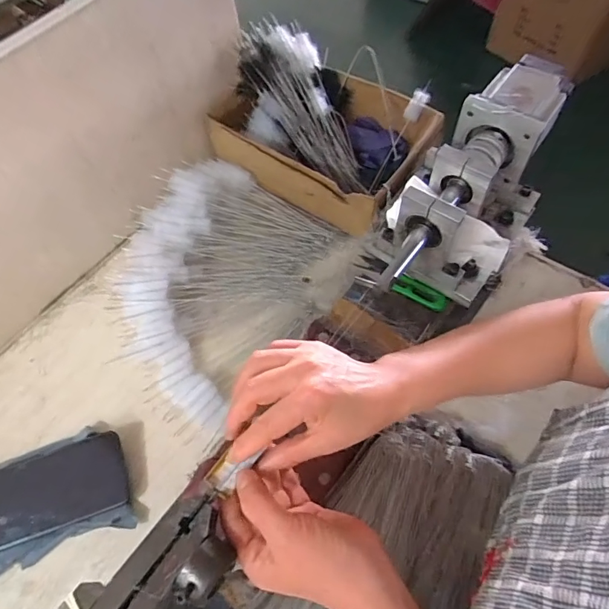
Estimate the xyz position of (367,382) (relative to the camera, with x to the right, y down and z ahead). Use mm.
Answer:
(47, 57, 342)

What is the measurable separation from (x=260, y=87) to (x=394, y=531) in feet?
1.87

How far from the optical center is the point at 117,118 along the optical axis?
1.758 ft

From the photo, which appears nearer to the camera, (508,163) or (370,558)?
(370,558)

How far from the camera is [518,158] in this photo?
498 millimetres

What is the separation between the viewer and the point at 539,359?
1.285ft

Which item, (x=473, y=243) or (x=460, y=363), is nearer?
(x=460, y=363)

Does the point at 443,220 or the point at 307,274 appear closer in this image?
the point at 443,220

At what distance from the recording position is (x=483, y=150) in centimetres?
49.0

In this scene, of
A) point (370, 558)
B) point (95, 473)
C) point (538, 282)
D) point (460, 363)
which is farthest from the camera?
point (538, 282)

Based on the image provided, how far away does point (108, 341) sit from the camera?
1.911 ft

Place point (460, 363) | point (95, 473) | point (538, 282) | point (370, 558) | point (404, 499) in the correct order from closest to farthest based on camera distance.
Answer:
point (370, 558) → point (460, 363) → point (404, 499) → point (95, 473) → point (538, 282)

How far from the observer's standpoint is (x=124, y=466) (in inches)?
19.78

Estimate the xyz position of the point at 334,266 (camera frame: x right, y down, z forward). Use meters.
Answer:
(0.040, -0.052, 0.622)

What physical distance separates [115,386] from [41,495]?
132 millimetres

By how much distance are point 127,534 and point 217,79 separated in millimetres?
580

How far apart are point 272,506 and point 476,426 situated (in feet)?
0.91

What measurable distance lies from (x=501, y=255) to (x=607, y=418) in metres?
0.24

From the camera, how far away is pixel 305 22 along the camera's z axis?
253.9 centimetres

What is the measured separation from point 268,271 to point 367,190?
0.578ft

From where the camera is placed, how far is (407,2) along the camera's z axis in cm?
241.5

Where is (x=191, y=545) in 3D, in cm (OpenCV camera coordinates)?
(-7.6, 16.4, 31.3)

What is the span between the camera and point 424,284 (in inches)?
20.98
